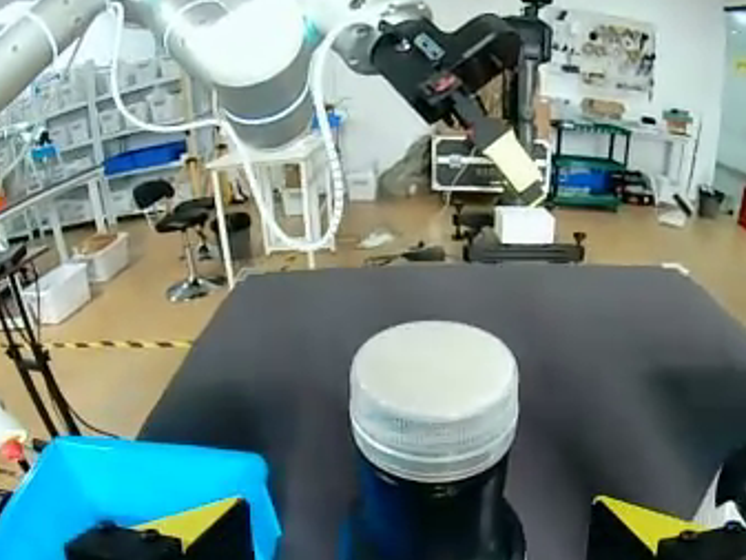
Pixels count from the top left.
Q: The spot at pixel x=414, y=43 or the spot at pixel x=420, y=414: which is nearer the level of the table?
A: the spot at pixel x=420, y=414
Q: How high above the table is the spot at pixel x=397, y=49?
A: about 0.290 m
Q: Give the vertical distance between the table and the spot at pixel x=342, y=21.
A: about 0.321 m
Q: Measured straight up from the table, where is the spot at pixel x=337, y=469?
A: about 0.000 m
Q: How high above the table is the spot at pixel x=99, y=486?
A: about 0.033 m
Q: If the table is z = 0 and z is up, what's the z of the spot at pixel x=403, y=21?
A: about 0.317 m
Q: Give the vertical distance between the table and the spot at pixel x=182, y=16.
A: about 0.387 m
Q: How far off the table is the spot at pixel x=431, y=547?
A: about 0.150 m
